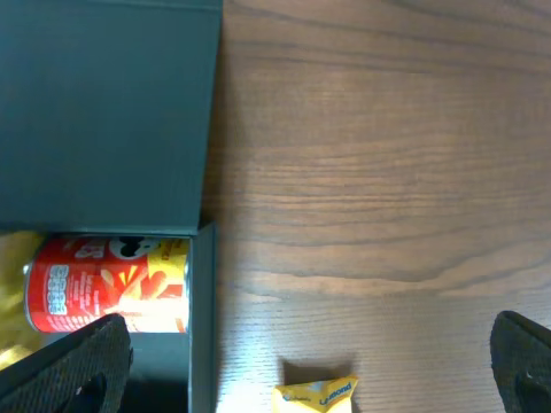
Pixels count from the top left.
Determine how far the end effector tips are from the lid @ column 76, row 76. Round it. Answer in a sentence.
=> Measured at the fingertips, my distance to the lid @ column 76, row 76 is 0.26 m.
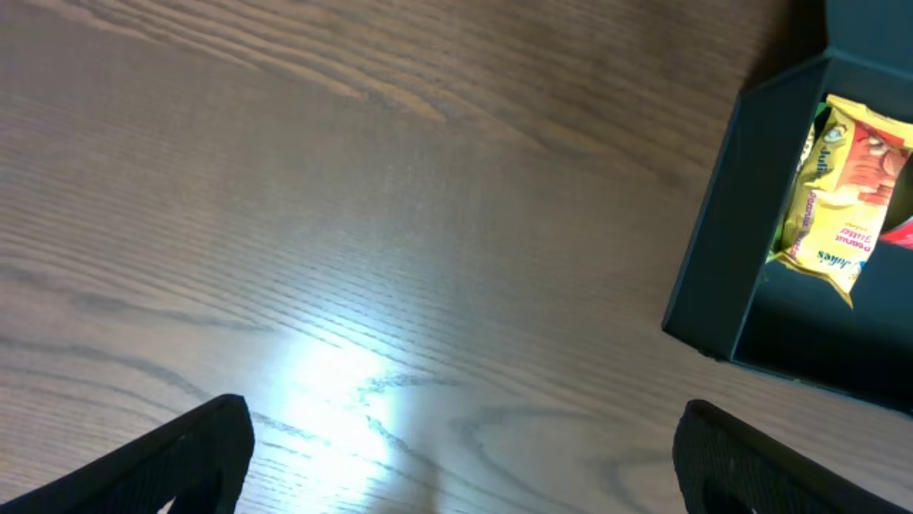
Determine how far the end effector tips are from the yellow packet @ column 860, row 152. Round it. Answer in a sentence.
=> Measured at the fingertips, my distance to the yellow packet @ column 860, row 152 is 0.31 m.
